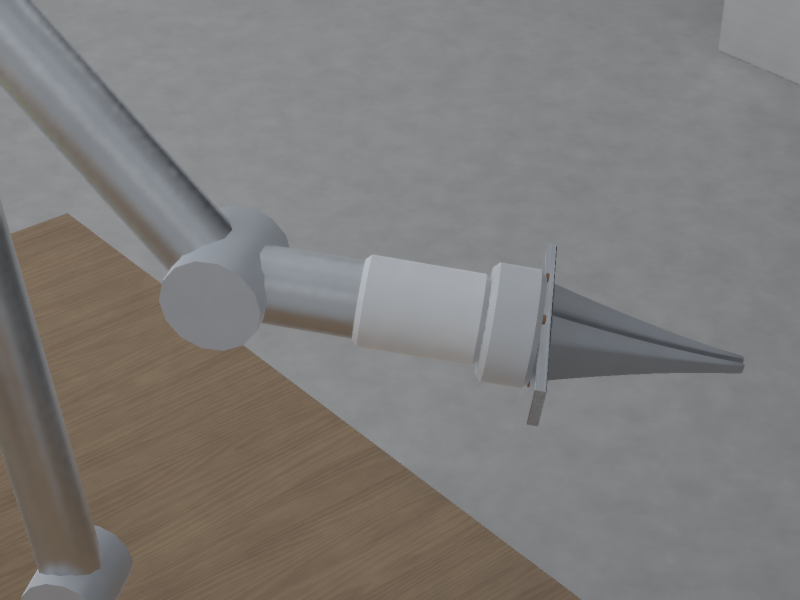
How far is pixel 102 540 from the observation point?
1051 millimetres

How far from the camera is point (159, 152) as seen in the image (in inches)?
32.82

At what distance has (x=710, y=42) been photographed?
366.5 centimetres

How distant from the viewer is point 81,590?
1015mm

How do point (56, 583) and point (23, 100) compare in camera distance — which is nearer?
point (23, 100)

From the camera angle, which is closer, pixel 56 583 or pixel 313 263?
pixel 313 263

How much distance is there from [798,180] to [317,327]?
96.05 inches

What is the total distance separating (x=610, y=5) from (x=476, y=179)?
2.997ft

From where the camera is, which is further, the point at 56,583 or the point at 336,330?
the point at 56,583

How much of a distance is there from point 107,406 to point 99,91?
59.6 cm

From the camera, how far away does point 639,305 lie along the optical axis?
276.4cm

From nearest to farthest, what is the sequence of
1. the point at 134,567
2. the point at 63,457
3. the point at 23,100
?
the point at 23,100
the point at 63,457
the point at 134,567

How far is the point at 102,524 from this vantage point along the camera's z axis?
1.254m

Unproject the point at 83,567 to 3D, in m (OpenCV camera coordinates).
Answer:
(-0.197, 0.167, 1.022)

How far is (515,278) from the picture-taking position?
833mm

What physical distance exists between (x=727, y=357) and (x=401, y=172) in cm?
231.4

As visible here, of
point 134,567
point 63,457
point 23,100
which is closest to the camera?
point 23,100

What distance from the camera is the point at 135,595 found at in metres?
1.190

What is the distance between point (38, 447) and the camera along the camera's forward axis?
97.0 cm

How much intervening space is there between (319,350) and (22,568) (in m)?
1.443

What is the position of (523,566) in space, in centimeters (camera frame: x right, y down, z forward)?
(9.2, 19.8, 122.0)

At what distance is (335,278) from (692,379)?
1.824 meters

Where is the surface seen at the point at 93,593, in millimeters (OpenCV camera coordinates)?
(-191, 183, 1021)
